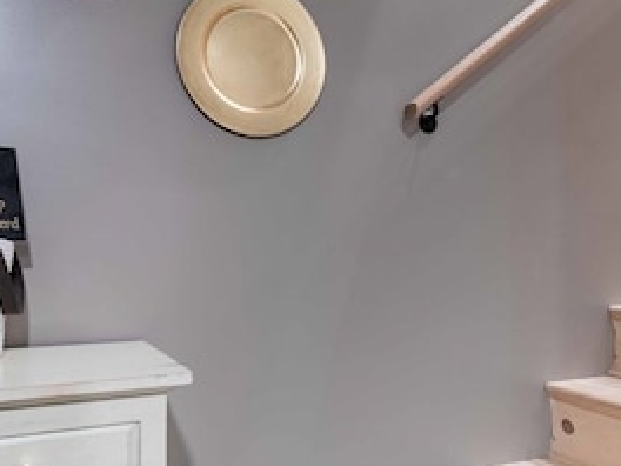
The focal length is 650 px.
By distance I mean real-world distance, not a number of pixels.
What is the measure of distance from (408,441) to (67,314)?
2.63 feet

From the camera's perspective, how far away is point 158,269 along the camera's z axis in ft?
4.11

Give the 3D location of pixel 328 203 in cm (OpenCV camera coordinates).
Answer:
(4, -6, 140)

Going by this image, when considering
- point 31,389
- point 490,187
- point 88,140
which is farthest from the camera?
point 490,187

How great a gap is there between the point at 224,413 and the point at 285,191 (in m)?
0.47

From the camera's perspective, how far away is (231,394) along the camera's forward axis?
1.31 m

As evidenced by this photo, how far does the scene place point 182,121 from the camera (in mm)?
1278

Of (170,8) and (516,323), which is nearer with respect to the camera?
(170,8)

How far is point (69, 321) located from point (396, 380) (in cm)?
71

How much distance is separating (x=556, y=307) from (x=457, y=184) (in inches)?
17.3

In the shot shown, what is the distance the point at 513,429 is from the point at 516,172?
646 millimetres

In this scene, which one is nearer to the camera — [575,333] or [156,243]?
[156,243]

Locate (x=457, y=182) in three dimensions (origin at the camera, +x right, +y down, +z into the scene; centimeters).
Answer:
(35, -12, 153)

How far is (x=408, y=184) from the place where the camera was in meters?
1.48

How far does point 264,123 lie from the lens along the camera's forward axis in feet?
4.36

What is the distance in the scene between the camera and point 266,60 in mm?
1335

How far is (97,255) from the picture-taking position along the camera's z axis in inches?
47.6

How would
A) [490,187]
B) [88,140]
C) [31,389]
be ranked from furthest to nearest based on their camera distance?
[490,187] > [88,140] > [31,389]

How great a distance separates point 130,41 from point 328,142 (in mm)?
440

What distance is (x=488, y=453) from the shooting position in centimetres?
156

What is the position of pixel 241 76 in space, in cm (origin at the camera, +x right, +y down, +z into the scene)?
(-14, -31, 132)

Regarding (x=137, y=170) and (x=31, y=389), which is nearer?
(x=31, y=389)

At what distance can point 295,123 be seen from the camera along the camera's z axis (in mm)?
1361
